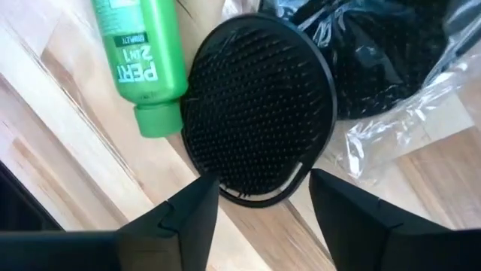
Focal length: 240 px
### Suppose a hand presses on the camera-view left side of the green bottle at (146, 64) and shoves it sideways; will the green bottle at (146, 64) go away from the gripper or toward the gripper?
toward the gripper

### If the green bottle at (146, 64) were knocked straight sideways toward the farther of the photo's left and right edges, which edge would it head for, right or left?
right

